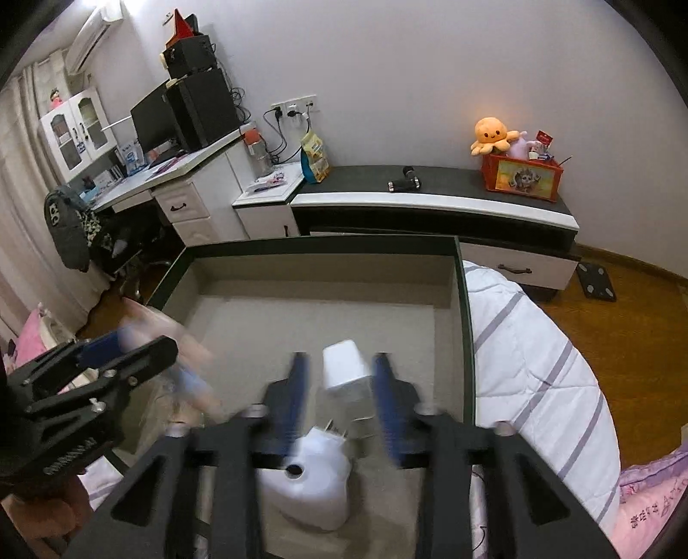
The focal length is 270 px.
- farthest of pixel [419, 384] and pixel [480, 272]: pixel [480, 272]
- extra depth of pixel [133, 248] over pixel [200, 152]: 18.3 in
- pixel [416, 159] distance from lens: 42.8 in
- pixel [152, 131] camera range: 42.6 in
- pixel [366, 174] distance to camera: 43.8 in
